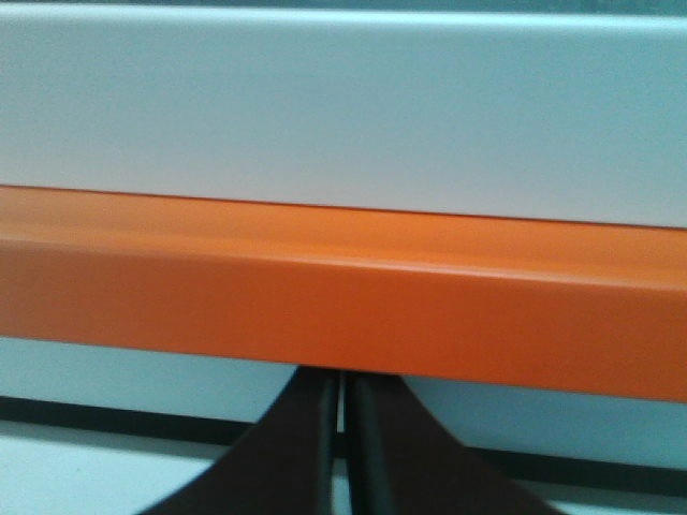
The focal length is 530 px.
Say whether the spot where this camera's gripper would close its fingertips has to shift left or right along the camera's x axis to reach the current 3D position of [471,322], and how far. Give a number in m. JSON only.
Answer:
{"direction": "right", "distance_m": 0.021}

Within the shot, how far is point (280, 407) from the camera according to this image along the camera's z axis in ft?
0.276

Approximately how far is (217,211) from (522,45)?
63 mm

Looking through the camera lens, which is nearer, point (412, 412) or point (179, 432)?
point (412, 412)

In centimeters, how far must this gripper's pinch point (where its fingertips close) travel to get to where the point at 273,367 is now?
2.7

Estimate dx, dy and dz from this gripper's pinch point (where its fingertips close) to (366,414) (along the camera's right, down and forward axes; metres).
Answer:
(0.003, -0.002, -0.036)

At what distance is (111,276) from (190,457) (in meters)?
0.078

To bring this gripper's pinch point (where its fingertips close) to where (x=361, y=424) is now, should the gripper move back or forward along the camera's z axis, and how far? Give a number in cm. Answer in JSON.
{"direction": "back", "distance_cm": 3.7}

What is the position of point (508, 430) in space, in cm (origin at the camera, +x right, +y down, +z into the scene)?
(4.1, 4.8, 13.3)

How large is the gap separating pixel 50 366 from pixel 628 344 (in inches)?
5.60

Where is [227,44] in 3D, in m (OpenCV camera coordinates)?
(-0.021, -0.035, 0.095)

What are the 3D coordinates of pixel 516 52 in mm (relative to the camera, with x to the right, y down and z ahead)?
(28, -31, 88)

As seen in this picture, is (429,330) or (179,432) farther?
(179,432)

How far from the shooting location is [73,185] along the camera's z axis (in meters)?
0.114

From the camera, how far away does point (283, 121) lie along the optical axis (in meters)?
0.099

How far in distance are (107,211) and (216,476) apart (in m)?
0.062

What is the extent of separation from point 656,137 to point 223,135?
7.7 centimetres

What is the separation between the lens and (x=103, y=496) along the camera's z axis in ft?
0.482

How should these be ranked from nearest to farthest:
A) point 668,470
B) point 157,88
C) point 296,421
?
point 296,421, point 157,88, point 668,470

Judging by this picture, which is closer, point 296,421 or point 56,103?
point 296,421

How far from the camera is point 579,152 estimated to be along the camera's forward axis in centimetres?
9.4

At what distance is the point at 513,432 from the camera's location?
13.3 cm

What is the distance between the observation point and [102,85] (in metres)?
0.102

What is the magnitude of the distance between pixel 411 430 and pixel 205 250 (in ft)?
0.147

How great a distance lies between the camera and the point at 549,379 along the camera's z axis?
8.8 centimetres

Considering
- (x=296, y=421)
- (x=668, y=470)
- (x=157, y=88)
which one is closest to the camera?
(x=296, y=421)

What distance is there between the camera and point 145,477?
0.148 m
